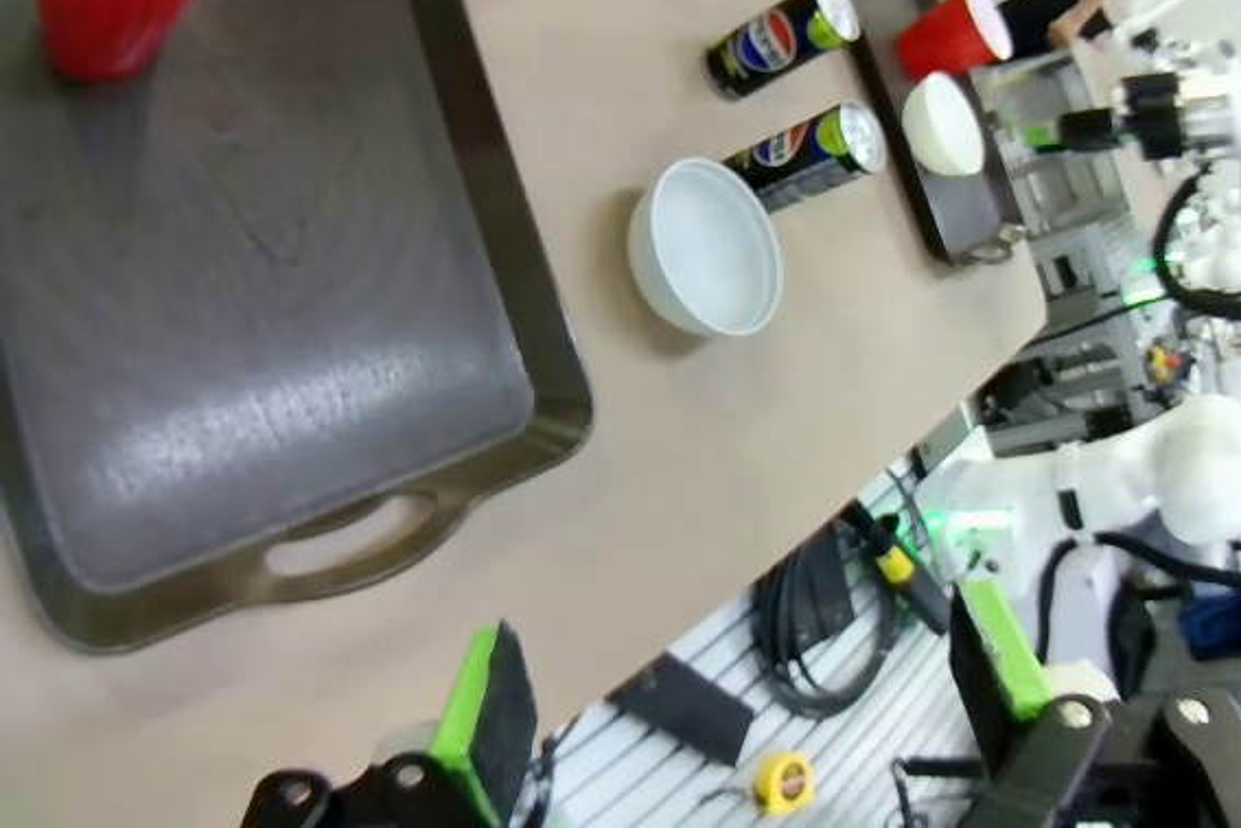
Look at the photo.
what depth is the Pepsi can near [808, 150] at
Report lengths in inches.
19.9in

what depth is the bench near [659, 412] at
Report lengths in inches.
19.4in

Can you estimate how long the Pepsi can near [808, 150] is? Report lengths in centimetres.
10.0cm

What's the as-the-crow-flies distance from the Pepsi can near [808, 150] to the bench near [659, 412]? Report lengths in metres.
0.195m

